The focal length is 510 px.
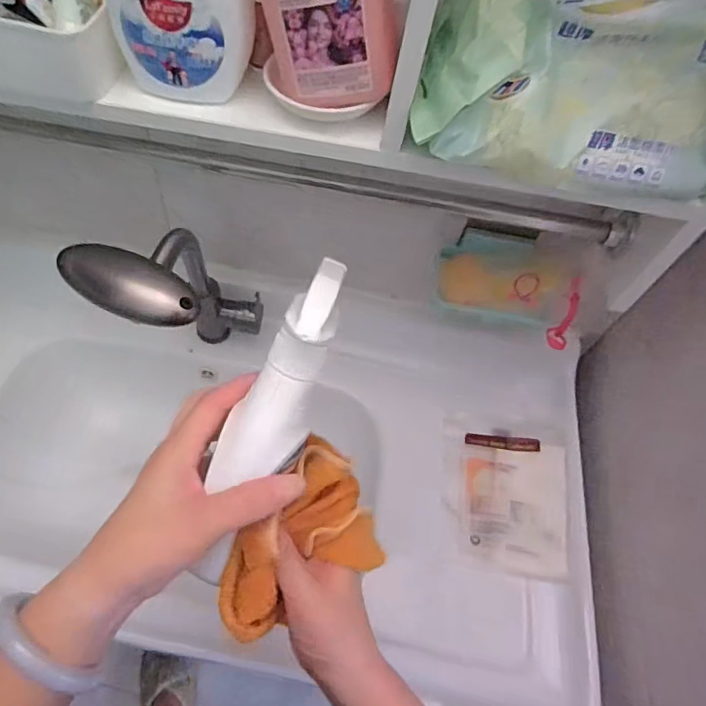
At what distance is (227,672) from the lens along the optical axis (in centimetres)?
115.3

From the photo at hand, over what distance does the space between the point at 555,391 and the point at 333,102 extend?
49.7 cm

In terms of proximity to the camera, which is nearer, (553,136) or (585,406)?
(553,136)

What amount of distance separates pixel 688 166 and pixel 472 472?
0.406m

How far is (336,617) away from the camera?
30.9cm

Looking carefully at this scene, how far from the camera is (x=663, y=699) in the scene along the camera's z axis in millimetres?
485

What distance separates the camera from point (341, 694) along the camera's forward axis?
297 millimetres

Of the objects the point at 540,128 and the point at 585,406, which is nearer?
the point at 540,128

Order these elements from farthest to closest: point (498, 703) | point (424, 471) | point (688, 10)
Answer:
point (424, 471), point (498, 703), point (688, 10)

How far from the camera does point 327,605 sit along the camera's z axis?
0.306m

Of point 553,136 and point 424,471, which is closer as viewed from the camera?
point 553,136

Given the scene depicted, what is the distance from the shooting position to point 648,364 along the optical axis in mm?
608

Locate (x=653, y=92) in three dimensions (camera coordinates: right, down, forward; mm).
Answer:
(195, -171, 367)

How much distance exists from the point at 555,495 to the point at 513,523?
65mm

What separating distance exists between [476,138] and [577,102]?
0.225ft

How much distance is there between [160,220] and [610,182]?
504 mm

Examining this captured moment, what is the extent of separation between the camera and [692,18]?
1.116ft

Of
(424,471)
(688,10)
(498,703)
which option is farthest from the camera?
(424,471)

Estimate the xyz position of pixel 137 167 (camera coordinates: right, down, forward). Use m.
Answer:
(-0.259, -0.220, 0.592)

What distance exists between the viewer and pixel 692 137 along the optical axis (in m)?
0.377

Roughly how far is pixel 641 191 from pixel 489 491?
384 mm

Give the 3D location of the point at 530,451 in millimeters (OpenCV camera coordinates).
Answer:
(224, 129, 681)

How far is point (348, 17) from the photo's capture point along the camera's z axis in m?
0.341
